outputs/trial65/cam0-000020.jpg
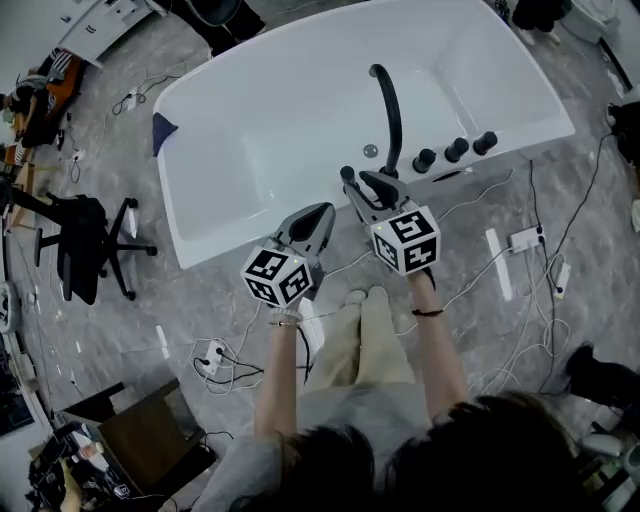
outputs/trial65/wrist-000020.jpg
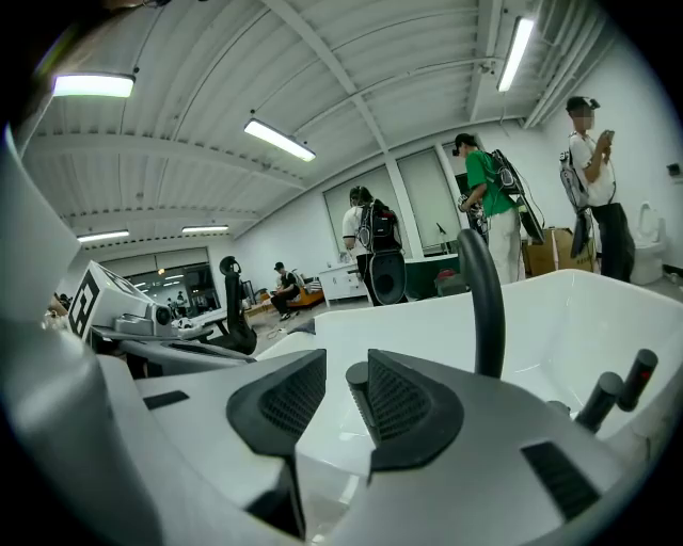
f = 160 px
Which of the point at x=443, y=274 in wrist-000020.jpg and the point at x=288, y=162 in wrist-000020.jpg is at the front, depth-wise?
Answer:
the point at x=443, y=274 in wrist-000020.jpg
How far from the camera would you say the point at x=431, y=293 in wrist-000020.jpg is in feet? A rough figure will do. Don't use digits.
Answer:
seven feet
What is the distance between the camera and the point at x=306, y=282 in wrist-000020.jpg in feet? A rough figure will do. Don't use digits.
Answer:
thirteen feet
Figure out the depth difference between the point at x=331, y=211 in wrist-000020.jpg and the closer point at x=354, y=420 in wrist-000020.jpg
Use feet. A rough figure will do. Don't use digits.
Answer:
ten feet
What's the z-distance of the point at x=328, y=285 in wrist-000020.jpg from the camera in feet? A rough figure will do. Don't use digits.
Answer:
eleven feet
